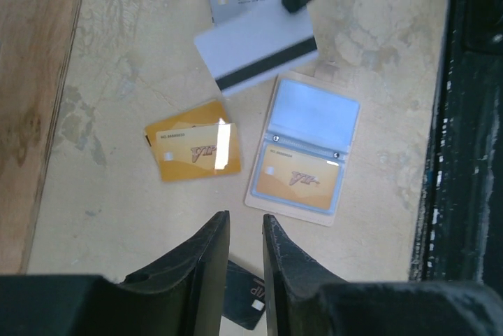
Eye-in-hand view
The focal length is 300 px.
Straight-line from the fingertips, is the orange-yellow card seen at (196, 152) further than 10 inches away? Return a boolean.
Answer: False
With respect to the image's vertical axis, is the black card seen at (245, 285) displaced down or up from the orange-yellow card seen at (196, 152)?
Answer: down
